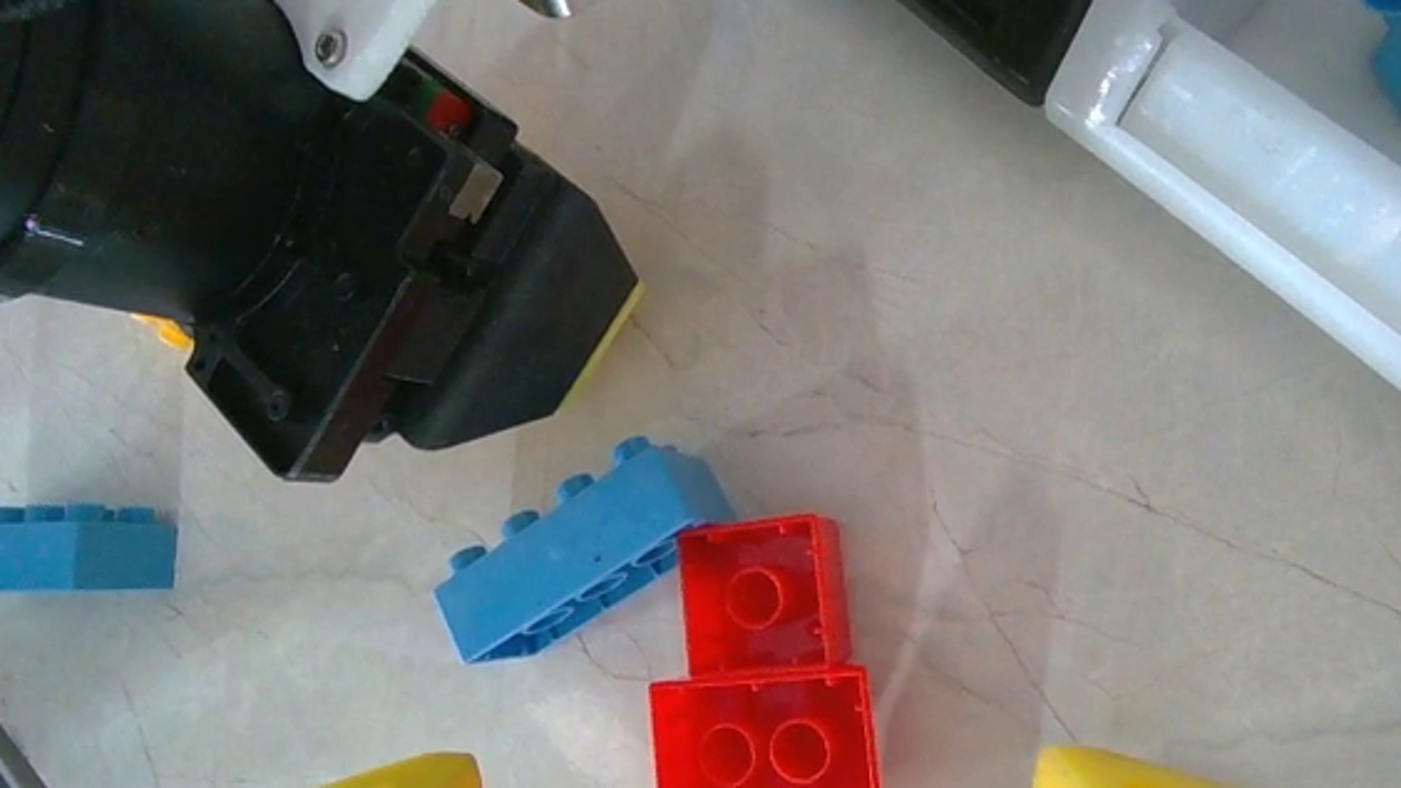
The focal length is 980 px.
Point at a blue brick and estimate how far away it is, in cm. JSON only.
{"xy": [565, 565], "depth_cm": 21.1}
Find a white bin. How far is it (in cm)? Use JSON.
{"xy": [1215, 75], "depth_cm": 16.8}
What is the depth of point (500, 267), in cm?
17.9
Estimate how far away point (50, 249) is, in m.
0.131
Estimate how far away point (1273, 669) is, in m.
0.191
